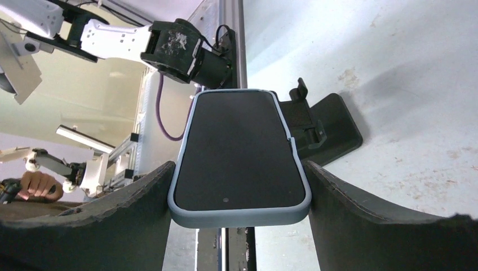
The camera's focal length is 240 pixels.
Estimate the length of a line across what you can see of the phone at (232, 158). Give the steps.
True size ≈ 7.2 cm
Edges: (178, 159), (298, 157)
Size in the image = √((298 − 178)² + (159 − 157)²) = 120 px
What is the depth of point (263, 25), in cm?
42.3
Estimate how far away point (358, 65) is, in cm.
26.8
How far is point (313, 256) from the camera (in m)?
0.254
